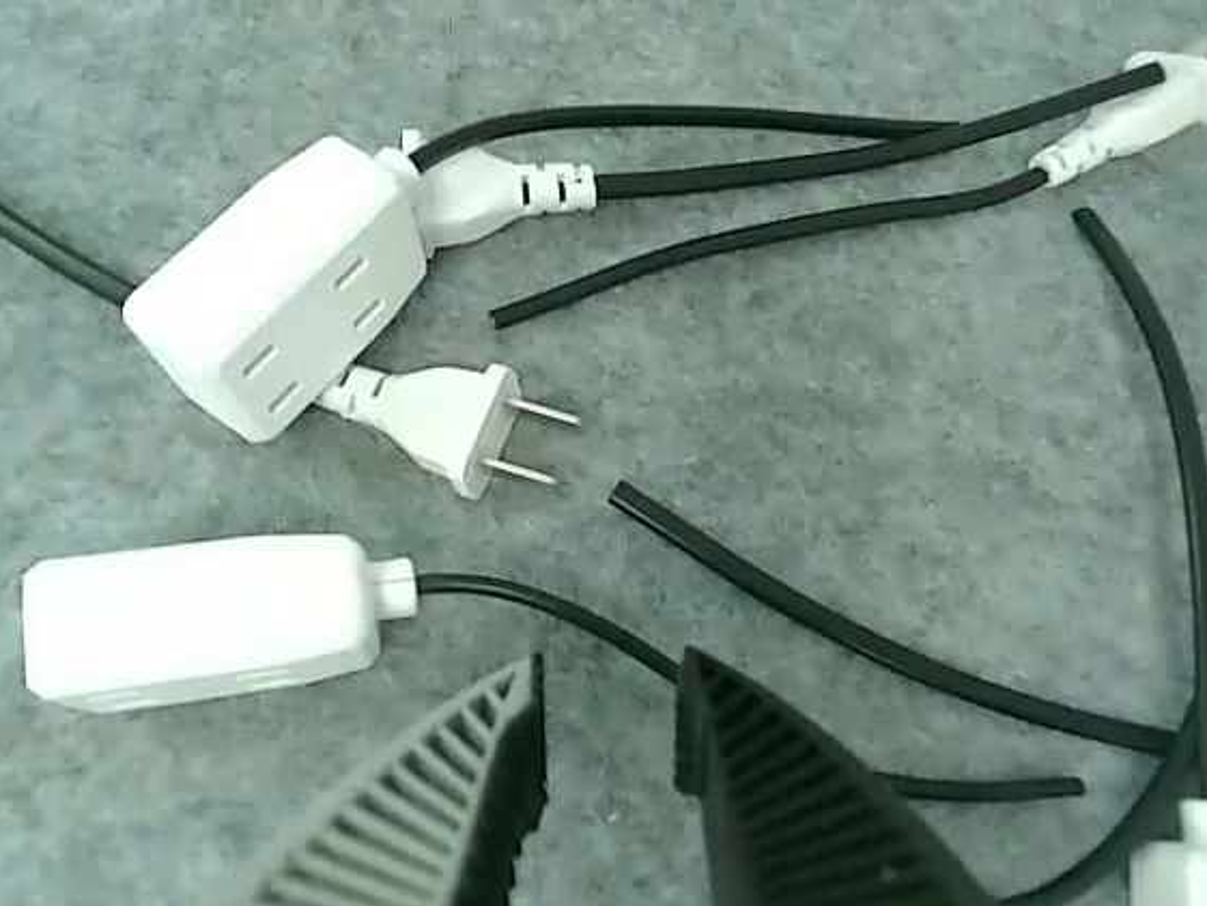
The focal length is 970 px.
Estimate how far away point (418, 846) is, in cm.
9.1
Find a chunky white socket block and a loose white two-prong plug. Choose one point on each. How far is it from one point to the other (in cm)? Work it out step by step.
Chunky white socket block: pixel (287, 282), depth ≈ 16.4 cm
Loose white two-prong plug: pixel (446, 420), depth ≈ 18.1 cm
Difference in the image plane ≈ 3.2 cm
Depth difference = 18.1 - 16.4 = 1.7 cm
Straight-line distance = sqrt(difference in the image plane^2 + depth difference^2) = sqrt(3.2^2 + 1.7^2) = 3.6 cm
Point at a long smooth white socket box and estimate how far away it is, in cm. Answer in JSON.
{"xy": [201, 625], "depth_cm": 15.0}
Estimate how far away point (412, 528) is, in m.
0.187
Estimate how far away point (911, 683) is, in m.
0.187
